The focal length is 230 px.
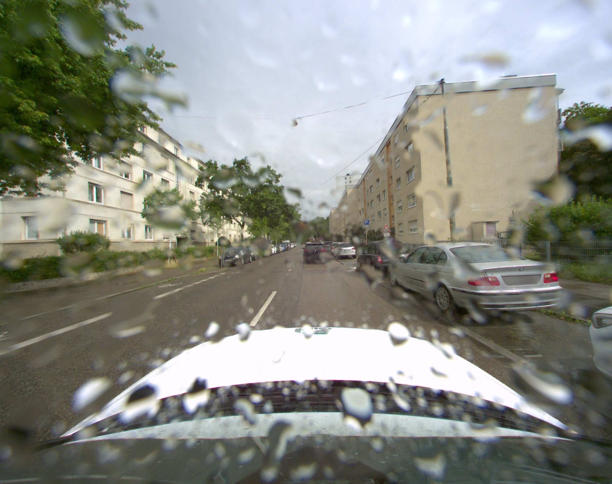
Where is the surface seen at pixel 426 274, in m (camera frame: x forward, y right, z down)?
(5.25, 2.66, 0.77)

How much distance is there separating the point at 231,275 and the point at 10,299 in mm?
6969

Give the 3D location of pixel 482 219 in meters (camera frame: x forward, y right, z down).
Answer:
(21.53, 16.18, -1.93)

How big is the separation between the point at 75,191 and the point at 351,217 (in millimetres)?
50767

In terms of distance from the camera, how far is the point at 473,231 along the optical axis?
70.5ft

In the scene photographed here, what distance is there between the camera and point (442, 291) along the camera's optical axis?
15.5ft

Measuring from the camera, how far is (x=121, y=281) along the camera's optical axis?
10.9 meters

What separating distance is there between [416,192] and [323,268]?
50.8 feet

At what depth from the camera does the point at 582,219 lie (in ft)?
27.7

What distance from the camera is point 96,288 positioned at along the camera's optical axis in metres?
9.15

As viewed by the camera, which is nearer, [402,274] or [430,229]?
[402,274]

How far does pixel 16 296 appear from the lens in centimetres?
775

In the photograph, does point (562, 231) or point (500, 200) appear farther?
point (500, 200)

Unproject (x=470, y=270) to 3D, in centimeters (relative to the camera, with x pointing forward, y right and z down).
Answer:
(407, 285, 52)

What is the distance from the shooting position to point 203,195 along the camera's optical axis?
35.2 metres

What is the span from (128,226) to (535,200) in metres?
39.4

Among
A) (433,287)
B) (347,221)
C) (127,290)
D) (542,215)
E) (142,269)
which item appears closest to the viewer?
(433,287)

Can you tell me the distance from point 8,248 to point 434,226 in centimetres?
3381

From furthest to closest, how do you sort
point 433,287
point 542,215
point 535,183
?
point 535,183 → point 542,215 → point 433,287

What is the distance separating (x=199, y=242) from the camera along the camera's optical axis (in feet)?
123

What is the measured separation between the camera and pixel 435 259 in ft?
18.1

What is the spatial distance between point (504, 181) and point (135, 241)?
120 ft

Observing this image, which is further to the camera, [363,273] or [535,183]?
[535,183]
